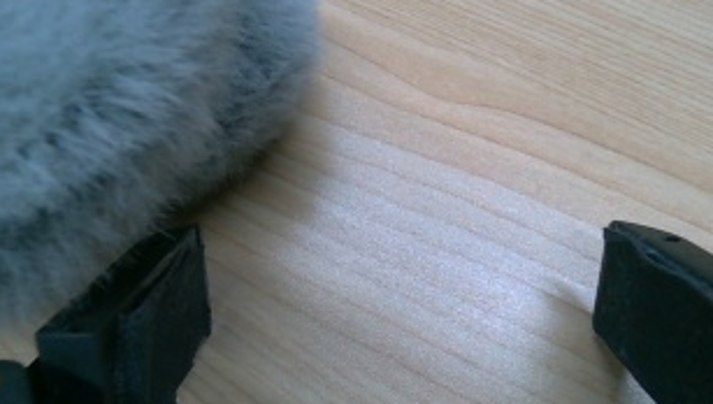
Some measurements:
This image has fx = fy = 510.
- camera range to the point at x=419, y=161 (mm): 123
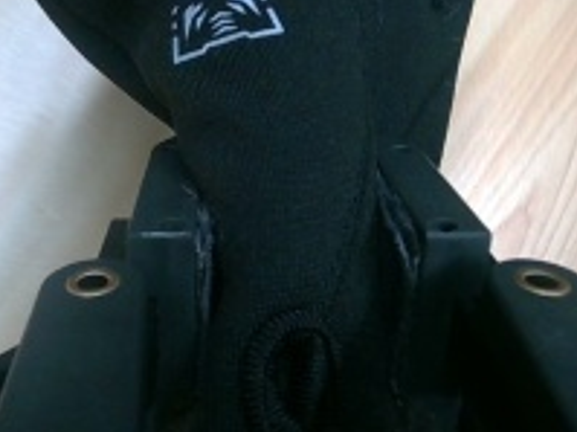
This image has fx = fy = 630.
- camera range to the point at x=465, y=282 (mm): 84
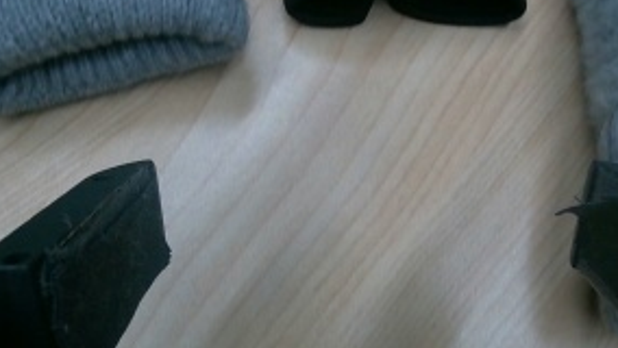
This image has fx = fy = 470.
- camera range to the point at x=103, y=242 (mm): 72
